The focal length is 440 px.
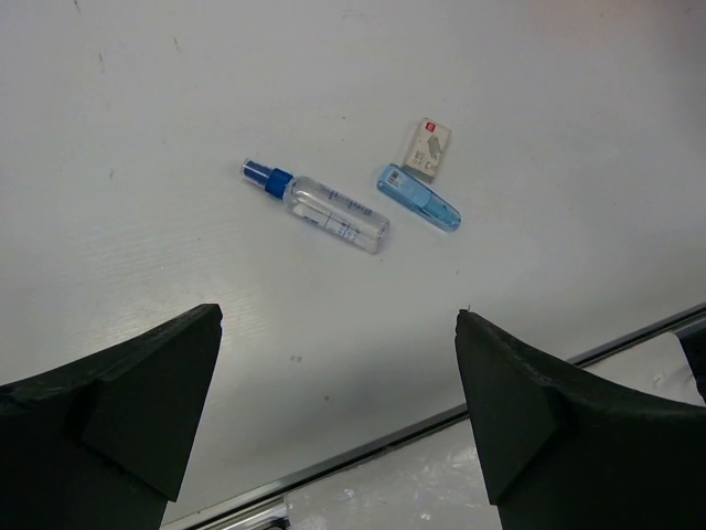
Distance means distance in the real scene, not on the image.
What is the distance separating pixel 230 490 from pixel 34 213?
0.849 feet

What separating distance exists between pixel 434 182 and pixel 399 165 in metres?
0.036

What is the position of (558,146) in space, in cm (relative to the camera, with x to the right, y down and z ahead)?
(21.3, -12.7, 44.6)

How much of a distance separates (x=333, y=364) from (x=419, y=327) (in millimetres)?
82

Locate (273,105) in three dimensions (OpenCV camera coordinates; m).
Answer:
(-0.072, -0.147, 0.388)

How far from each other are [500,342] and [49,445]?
0.309 feet

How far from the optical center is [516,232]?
1.366ft

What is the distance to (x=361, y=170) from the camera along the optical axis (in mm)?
394

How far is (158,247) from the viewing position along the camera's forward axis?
344mm

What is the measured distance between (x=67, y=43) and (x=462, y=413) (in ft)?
1.505

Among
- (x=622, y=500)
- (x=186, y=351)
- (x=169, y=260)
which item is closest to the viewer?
(x=622, y=500)

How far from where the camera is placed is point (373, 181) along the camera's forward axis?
15.54 inches

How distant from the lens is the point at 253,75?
1.279 ft

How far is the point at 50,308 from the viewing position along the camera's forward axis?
0.320m

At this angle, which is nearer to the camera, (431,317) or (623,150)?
(431,317)

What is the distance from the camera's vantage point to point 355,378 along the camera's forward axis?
35.8cm

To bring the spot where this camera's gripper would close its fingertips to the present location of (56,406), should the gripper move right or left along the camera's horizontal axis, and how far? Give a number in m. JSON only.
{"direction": "left", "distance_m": 0.042}

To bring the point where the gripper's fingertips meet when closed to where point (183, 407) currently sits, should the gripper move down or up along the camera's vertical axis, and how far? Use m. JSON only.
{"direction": "down", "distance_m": 0.022}

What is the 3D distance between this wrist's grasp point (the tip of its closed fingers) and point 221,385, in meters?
0.222

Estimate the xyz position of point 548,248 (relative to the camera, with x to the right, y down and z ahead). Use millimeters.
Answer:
(191, -19, 421)

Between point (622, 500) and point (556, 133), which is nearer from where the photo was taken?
point (622, 500)

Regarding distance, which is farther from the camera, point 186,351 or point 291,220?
point 291,220

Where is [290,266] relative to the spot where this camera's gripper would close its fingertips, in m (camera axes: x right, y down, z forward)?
(-0.046, -0.019, 0.215)

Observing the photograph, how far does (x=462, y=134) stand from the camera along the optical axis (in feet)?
1.393

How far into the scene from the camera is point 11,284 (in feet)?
1.041

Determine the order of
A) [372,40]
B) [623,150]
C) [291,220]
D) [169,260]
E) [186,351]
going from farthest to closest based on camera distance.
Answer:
[623,150] → [372,40] → [291,220] → [169,260] → [186,351]

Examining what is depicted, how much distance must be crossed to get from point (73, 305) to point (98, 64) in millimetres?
204
